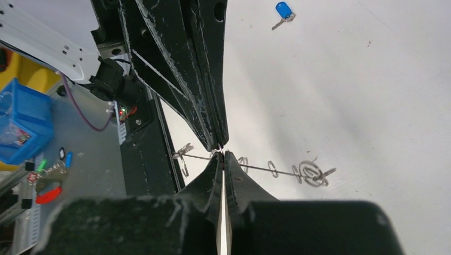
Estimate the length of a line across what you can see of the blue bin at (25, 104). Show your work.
True span ≈ 24.2 cm
Edges: (26, 87), (26, 159)
Span in the image = 159 - 87 = 72 px
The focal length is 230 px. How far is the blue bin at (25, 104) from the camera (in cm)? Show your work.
Depth = focal length * true span / span in the image = 230 * 24.2 / 72 = 77.3 cm
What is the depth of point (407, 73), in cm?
33.7
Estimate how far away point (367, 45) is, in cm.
37.7
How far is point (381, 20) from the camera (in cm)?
37.8
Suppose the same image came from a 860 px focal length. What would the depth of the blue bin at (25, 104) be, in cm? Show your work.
Depth = focal length * true span / span in the image = 860 * 24.2 / 72 = 289.1 cm
